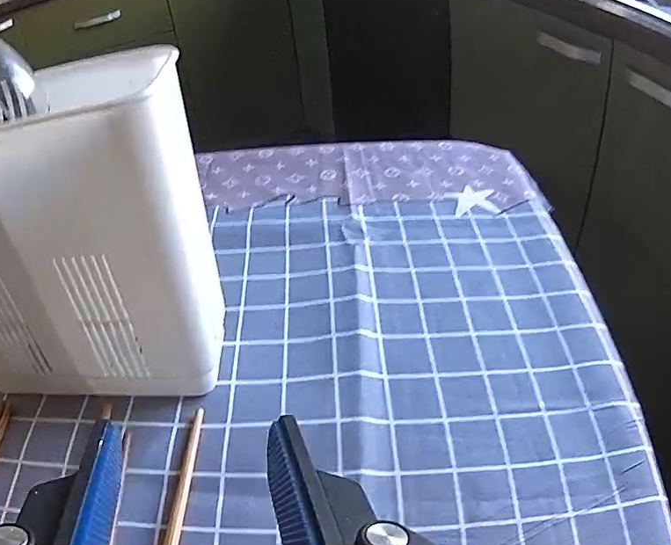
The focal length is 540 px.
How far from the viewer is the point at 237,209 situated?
0.39 m

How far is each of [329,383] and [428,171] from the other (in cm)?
22.4

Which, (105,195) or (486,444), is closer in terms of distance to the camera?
(105,195)

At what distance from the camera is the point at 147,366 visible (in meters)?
0.24

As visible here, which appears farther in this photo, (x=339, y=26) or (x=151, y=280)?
(x=339, y=26)

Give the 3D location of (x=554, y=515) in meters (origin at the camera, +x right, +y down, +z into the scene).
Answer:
(0.103, 0.101, 0.208)

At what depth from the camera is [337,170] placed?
1.416 ft

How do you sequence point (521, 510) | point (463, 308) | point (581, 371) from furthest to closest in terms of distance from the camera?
point (463, 308) > point (581, 371) > point (521, 510)

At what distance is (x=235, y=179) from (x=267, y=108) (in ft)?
5.18

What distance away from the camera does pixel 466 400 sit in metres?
0.26

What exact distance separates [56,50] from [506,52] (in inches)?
52.37

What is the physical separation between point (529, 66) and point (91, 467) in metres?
0.91

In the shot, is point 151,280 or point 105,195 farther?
point 151,280

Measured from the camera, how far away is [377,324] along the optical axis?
0.977 feet

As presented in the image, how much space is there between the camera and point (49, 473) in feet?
0.72

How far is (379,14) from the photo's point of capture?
1214 mm

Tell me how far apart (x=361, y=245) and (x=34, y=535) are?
29.6 cm

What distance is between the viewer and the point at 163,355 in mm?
237

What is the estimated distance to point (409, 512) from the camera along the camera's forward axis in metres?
0.21

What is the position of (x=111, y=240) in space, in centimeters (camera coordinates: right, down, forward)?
(-8.3, -1.3, 19.1)

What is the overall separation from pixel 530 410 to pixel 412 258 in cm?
12.8

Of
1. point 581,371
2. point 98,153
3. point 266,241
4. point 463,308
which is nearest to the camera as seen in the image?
point 98,153

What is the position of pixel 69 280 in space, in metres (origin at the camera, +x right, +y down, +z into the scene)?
(-0.108, 0.003, 0.202)
